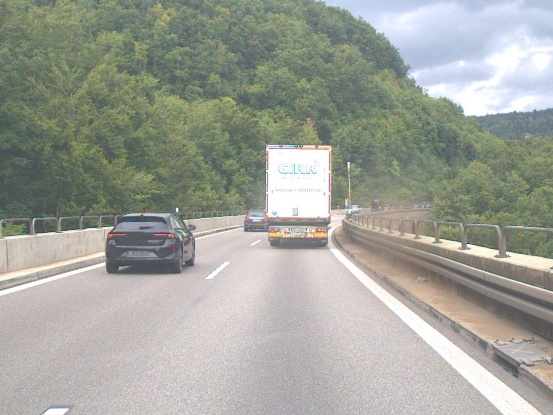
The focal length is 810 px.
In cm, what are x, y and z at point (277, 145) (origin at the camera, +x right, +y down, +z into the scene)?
(6, -226, 3119)

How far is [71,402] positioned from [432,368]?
339 cm

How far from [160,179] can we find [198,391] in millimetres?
47230

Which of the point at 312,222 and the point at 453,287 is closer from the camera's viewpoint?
the point at 453,287

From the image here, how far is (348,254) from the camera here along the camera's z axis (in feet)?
90.1

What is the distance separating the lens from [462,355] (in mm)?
8473

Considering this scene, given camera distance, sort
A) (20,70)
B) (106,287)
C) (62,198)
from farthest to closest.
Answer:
(20,70), (62,198), (106,287)

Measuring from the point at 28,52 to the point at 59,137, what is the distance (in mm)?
11291

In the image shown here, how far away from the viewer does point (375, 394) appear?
6718 millimetres

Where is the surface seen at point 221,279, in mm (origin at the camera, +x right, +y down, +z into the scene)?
(-1206, 1488, 17786)

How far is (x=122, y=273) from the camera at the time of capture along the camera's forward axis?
19269 mm

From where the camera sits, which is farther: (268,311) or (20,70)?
(20,70)

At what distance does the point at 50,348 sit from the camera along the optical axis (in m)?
8.88

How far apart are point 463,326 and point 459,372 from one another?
8.28 feet

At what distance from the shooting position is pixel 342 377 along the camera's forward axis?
24.1ft

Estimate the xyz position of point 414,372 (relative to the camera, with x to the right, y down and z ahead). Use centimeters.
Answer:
(131, 149, 771)

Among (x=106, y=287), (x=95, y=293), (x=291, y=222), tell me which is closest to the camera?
(x=95, y=293)

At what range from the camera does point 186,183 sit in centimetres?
5636

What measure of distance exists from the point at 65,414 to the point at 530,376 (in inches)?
156

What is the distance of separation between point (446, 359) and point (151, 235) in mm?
10858

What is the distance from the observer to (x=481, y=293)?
11.7 metres

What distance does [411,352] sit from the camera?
8698mm
